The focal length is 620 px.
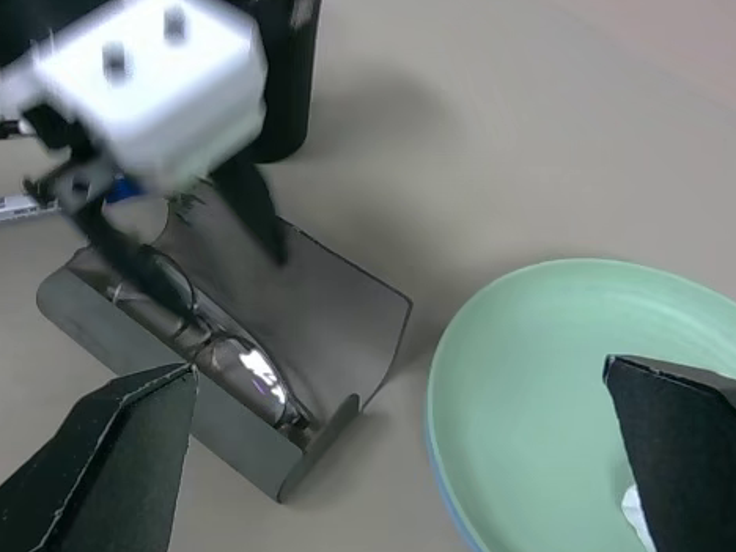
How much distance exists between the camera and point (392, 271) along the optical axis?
323 millimetres

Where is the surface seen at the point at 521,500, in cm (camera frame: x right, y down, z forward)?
(6.2, 9.1, 24.8)

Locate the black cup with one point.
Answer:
(287, 88)

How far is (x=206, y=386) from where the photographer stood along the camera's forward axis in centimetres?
25.4

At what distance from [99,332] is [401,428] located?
13.8 cm

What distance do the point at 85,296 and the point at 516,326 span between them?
0.199 metres

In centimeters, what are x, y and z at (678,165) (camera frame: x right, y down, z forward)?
(19.3, -6.8, 40.2)

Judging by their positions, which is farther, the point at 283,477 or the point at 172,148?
the point at 283,477

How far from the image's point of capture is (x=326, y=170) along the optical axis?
14.30 inches

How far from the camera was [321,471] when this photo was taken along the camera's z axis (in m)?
0.249

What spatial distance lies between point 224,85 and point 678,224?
302mm

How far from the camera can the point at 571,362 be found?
0.969 ft

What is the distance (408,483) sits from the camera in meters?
0.249

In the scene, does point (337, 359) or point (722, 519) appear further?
point (337, 359)

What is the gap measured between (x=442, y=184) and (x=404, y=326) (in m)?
0.105

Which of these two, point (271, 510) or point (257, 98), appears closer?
point (257, 98)

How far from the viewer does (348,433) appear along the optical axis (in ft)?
0.858

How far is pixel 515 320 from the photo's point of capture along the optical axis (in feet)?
0.993
